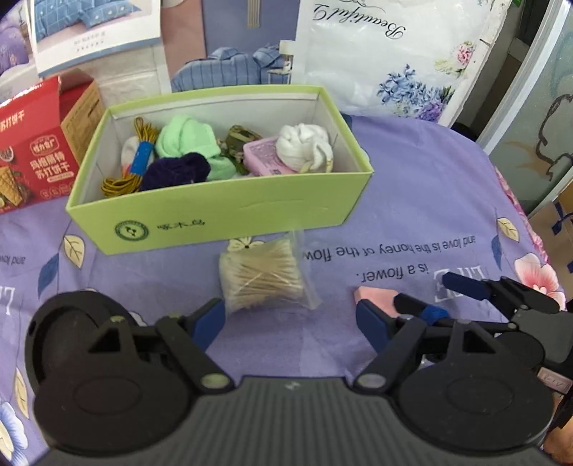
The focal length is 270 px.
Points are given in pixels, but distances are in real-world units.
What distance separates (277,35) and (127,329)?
338 millimetres

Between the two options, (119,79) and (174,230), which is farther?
(119,79)

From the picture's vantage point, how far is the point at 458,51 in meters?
0.296

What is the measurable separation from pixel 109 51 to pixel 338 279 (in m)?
0.397

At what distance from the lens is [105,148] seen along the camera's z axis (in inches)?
9.29

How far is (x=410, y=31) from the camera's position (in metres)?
0.273

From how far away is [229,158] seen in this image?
31.3 centimetres

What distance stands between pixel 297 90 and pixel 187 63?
0.158 metres

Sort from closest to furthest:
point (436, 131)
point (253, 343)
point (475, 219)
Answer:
point (253, 343) → point (475, 219) → point (436, 131)

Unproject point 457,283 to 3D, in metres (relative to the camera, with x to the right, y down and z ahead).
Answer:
(0.167, 0.046, 0.234)

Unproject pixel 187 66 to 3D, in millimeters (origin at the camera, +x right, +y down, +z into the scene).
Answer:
(-147, -235, 287)

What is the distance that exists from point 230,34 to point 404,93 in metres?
0.281

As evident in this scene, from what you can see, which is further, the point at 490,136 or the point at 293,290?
the point at 490,136

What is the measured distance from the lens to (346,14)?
0.254 meters

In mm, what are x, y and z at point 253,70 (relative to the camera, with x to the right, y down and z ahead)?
(-56, -228, 307)

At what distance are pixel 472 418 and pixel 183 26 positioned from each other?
0.400 m

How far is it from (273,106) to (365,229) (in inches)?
7.53

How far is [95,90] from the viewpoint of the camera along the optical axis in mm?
253

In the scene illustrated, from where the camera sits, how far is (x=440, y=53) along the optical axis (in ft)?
0.993

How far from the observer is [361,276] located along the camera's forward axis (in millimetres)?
274

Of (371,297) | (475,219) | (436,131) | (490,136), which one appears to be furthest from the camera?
(490,136)

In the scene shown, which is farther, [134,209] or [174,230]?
[174,230]

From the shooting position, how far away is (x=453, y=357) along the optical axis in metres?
0.063
